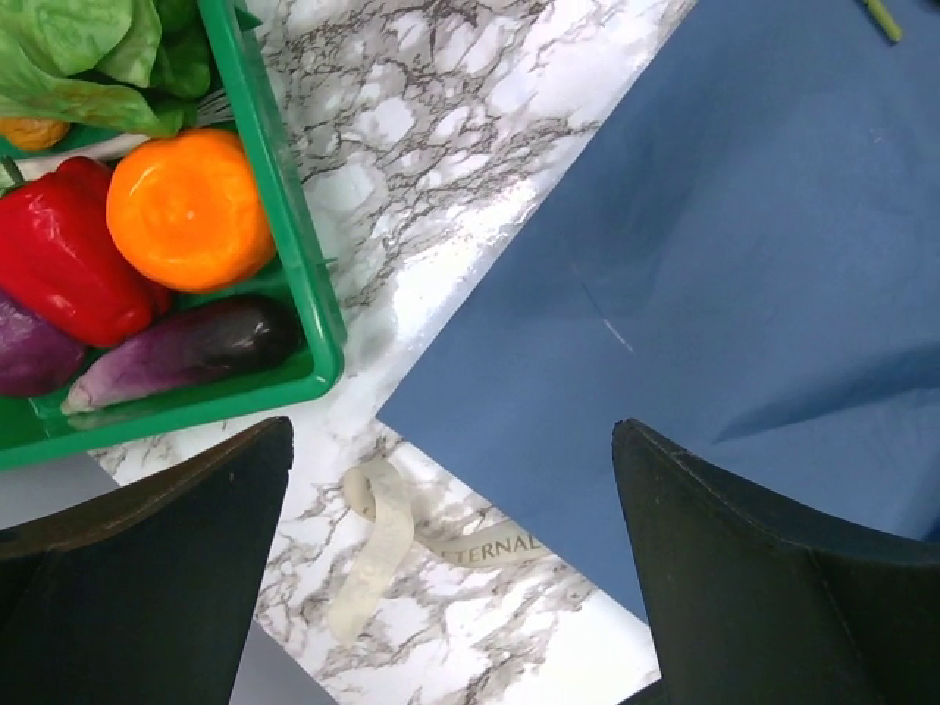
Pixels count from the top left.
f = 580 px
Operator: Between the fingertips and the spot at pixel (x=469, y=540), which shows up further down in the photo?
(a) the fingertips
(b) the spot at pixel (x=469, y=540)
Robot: (b) the spot at pixel (x=469, y=540)
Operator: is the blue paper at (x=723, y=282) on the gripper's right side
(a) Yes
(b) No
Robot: (a) Yes
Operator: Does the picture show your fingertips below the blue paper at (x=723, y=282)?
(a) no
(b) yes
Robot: (b) yes
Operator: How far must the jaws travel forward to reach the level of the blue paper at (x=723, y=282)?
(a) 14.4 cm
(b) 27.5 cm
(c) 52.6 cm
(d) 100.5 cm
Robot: (a) 14.4 cm
